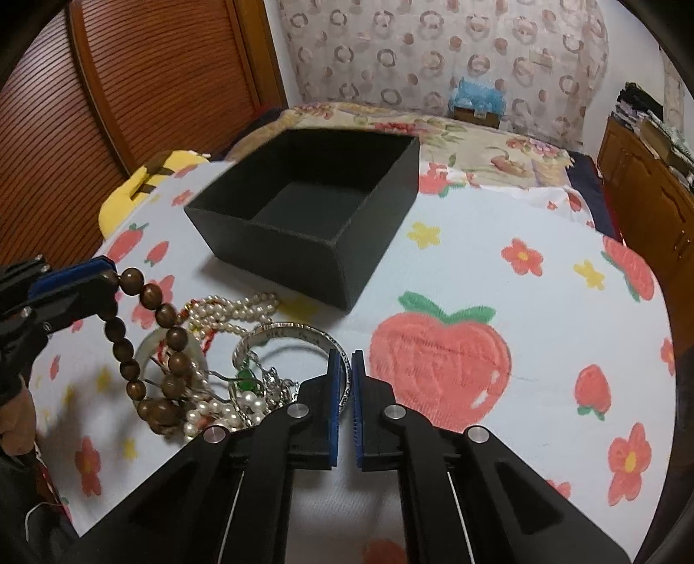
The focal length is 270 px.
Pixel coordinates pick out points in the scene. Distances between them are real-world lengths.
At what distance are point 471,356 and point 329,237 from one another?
128mm

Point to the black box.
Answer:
(312,208)

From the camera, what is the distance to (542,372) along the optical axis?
11.7 centimetres

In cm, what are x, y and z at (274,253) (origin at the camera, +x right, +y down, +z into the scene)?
(-3.9, -2.2, 14.2)

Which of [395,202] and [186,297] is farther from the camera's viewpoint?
[186,297]

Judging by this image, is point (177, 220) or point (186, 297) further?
point (177, 220)

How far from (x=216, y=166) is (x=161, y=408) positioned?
1.130 feet

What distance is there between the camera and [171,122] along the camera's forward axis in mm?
674

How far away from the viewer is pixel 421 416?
0.077m

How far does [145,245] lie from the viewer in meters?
0.245

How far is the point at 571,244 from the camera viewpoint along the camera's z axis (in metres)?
0.162

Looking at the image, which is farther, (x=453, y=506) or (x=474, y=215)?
(x=474, y=215)

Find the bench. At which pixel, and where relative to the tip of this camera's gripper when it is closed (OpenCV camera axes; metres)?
(499,281), offset (0.099, -0.044, 0.025)

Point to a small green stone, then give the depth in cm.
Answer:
(246, 374), 13.8 cm

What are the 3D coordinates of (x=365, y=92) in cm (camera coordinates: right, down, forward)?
(15.0, -151.6, 160.2)

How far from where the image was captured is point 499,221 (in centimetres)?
18.6

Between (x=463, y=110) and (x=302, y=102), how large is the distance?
1.339 metres

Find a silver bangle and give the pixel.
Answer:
(286,333)

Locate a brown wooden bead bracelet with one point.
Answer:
(177, 338)

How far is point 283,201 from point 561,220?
10.32 inches

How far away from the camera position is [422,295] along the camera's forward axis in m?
0.158

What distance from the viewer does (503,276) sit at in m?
0.156

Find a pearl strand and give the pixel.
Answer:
(234, 306)
